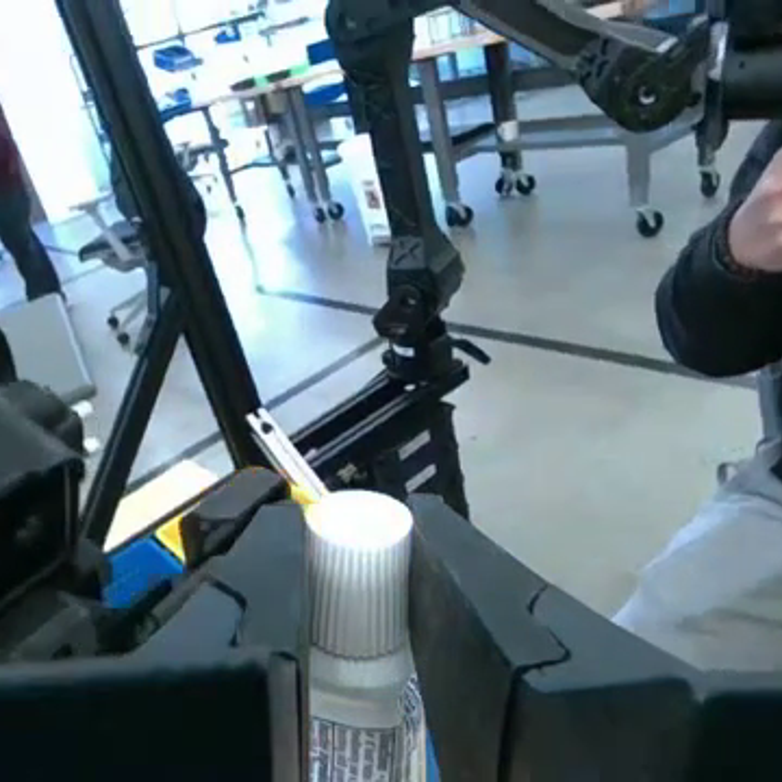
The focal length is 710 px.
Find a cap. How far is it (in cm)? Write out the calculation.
Location: (357, 520)
Endpoints: (358, 492), (358, 657)
Size in the image = 657 - 492 = 165 px
Real size ≈ 2.3 cm
Distance from the camera = focal length * real size / size in the image = 710 * 2.3 / 165 = 9.9 cm
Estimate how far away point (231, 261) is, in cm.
447.0
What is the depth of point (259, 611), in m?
0.069
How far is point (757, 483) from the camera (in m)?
0.779
